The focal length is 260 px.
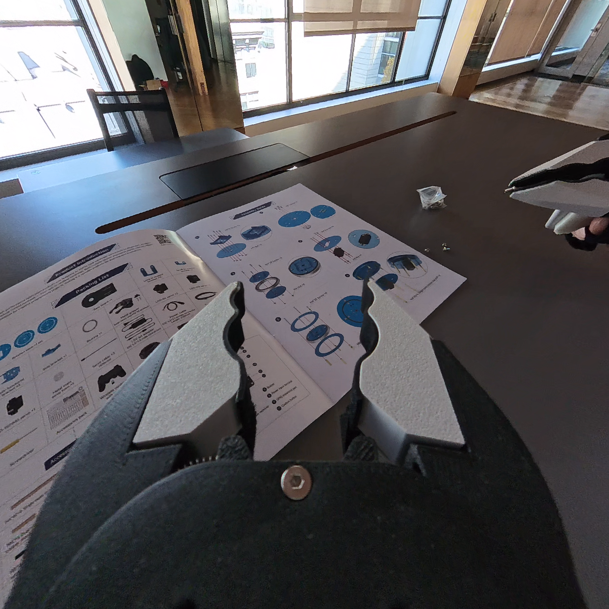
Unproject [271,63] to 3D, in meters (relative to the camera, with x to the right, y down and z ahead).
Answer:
(-0.411, -3.044, 3.232)

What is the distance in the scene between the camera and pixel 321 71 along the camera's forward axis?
3702 millimetres

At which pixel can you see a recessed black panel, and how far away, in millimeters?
[230, 168], 450 millimeters

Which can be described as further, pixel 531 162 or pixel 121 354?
pixel 531 162

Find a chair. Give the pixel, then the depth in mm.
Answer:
[132, 115], 1738 mm

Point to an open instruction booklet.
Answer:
(204, 296)

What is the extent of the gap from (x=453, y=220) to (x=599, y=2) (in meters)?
9.073

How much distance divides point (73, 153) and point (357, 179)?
3.362m

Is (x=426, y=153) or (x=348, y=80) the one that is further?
(x=348, y=80)

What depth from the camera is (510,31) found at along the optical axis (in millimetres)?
4909

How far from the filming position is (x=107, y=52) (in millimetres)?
2069

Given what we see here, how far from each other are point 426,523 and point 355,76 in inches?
219.25

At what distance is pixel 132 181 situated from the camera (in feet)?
1.348

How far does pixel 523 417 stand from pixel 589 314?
157mm

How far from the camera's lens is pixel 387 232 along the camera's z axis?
1.109 feet

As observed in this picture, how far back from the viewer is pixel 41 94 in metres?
2.201

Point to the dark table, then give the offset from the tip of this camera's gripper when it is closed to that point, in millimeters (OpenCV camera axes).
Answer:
(510, 346), offset (187, 52, 78)

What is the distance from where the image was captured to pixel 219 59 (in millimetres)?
2290

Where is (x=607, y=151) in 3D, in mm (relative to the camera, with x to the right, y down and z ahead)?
(236, -119, 199)

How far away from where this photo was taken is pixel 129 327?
0.213 m

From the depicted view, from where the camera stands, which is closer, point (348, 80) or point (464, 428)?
point (464, 428)
